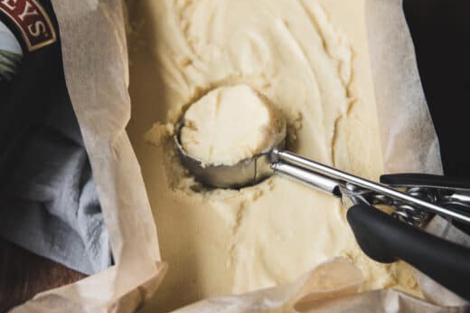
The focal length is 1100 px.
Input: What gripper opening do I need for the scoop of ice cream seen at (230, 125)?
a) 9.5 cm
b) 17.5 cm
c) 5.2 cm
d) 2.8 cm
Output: c) 5.2 cm
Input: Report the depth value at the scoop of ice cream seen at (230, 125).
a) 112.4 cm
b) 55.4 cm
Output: b) 55.4 cm
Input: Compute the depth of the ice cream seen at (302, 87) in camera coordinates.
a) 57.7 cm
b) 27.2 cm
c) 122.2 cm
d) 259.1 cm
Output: a) 57.7 cm
